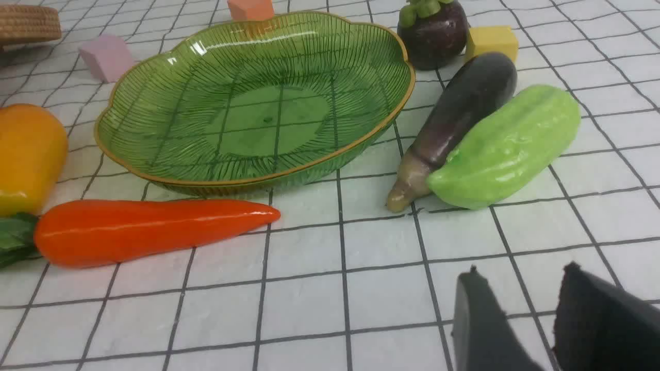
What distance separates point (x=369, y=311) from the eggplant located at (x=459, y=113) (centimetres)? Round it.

Roughly 15 centimeters.

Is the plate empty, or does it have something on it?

It's empty

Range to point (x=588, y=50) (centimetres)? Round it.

Roughly 42 centimeters.

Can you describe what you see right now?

A green plate sits on a white surface with a grid of dark lines, surrounded by vegetables and a few small coloured blocks, with dark gripper fingers at the lower right.

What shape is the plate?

Oval with a wavy edge

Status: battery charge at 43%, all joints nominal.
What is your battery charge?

43%

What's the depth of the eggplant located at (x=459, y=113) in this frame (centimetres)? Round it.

Roughly 32 centimeters.

